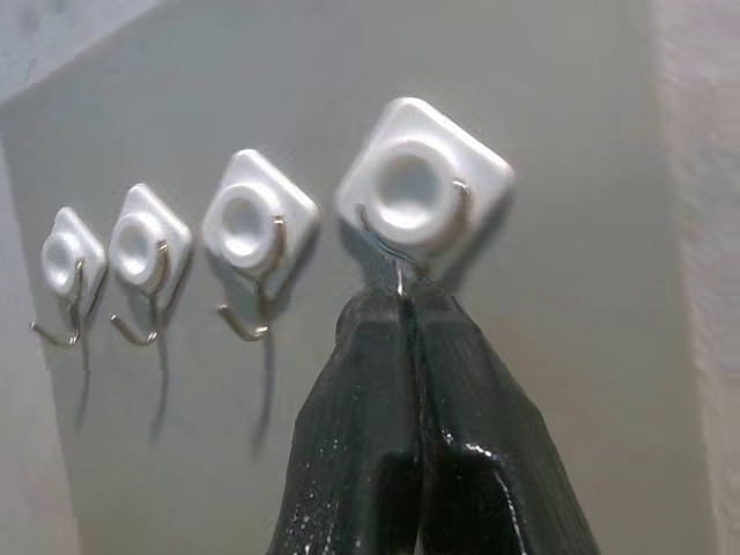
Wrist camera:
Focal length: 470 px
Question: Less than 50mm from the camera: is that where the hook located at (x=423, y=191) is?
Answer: nope

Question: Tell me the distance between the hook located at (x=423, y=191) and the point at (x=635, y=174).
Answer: 48mm

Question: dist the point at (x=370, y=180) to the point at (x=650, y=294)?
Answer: 74mm

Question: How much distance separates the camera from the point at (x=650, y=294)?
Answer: 103mm

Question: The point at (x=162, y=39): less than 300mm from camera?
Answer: yep

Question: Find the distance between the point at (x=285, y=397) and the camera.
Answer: 163mm

